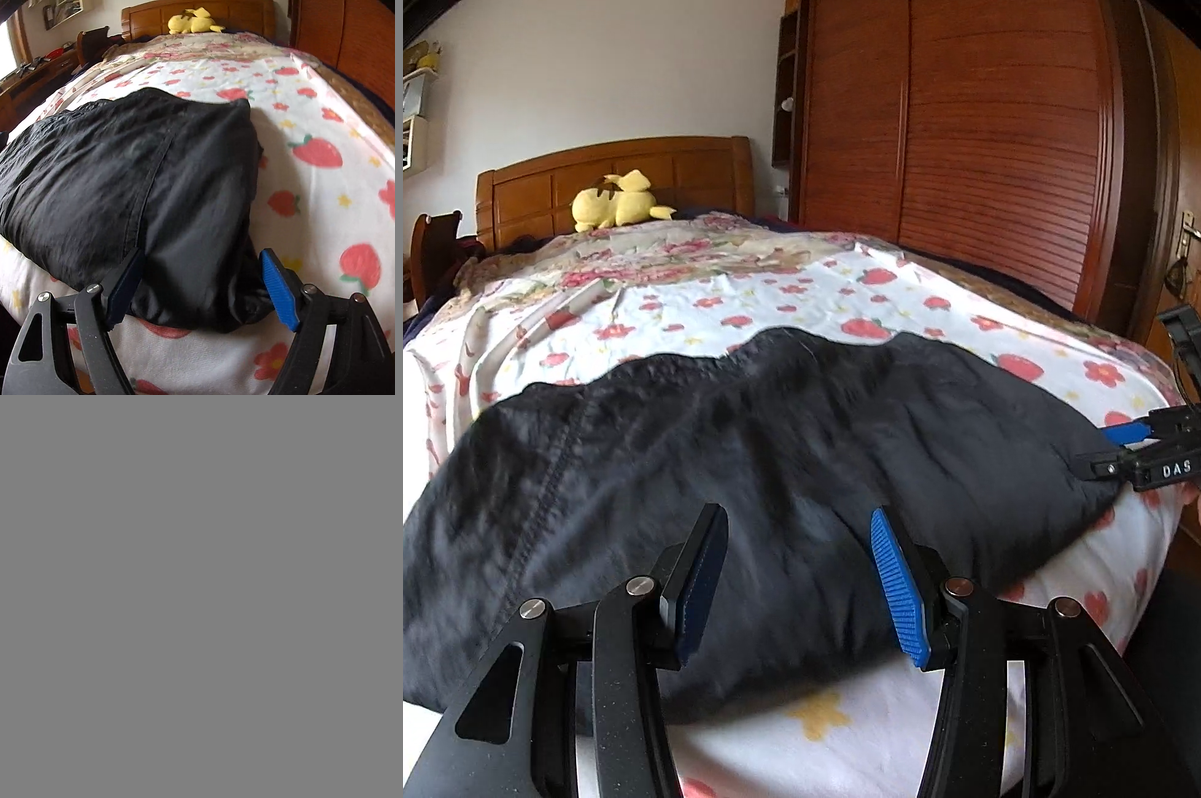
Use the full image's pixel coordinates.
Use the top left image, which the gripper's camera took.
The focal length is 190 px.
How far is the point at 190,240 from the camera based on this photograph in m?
0.123

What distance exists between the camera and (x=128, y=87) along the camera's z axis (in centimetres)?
45.6

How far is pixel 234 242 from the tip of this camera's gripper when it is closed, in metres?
0.025

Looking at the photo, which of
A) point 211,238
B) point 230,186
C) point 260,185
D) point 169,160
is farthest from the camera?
point 260,185

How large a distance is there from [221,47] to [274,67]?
24.31 inches

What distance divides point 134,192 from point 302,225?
15.2cm

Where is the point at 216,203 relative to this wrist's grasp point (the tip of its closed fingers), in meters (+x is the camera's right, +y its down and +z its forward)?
(0.010, -0.037, 0.008)

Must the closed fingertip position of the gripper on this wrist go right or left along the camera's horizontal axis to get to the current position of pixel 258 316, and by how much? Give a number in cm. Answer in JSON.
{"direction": "right", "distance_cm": 3.2}

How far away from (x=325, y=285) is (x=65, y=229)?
229 mm

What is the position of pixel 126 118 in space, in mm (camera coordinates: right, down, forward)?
(-95, -105, 221)

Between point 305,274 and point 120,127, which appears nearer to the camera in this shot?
point 305,274

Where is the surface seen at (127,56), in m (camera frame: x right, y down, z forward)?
(-0.449, -0.906, 0.882)

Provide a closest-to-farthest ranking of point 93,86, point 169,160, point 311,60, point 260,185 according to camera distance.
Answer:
1. point 169,160
2. point 260,185
3. point 311,60
4. point 93,86

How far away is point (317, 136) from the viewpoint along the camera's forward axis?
0.752ft

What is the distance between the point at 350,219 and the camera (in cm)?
14.0

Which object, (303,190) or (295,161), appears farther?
(295,161)

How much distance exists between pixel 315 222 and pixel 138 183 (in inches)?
6.46

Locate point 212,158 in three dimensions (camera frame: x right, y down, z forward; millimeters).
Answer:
(13, -33, 160)

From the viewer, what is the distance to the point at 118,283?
0.075 m

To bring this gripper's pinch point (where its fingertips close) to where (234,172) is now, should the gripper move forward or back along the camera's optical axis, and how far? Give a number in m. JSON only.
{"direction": "forward", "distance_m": 0.023}

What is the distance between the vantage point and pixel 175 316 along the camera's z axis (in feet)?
0.333

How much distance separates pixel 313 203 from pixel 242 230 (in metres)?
0.096

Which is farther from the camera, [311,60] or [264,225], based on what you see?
[311,60]

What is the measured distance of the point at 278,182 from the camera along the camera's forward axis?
0.190m

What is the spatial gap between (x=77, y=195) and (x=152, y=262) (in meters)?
0.107

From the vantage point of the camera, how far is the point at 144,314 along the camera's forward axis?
10.4 centimetres

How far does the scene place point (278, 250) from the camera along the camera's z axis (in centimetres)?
14.3
